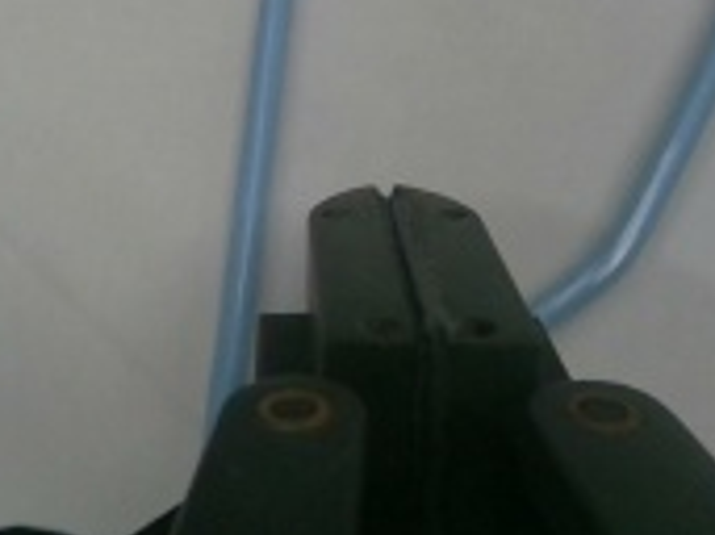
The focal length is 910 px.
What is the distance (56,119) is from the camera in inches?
5.16

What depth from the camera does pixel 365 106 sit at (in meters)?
0.128

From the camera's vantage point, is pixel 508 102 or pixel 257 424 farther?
pixel 508 102

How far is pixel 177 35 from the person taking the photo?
13.2cm

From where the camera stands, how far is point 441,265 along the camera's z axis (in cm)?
8.6

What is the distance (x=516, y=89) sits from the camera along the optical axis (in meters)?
0.127

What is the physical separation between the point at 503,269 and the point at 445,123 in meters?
0.045

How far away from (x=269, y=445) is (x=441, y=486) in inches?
0.69

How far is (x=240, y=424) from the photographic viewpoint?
0.068 meters

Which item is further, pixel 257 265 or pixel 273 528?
pixel 257 265

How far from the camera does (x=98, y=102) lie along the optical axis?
0.131m

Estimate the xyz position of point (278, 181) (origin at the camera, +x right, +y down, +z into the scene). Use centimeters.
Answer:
(-1.1, -1.2, 12.7)

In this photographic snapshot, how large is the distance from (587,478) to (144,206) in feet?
0.267

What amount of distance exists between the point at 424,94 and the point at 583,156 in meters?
0.023

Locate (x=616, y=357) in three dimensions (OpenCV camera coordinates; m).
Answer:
(0.033, 0.011, 0.118)

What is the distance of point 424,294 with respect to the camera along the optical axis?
0.267ft

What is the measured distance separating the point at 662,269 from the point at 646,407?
0.169ft

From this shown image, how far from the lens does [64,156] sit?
13.0cm

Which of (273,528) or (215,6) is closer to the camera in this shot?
(273,528)

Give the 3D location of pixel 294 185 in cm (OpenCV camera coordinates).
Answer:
(-0.9, -1.1, 12.6)
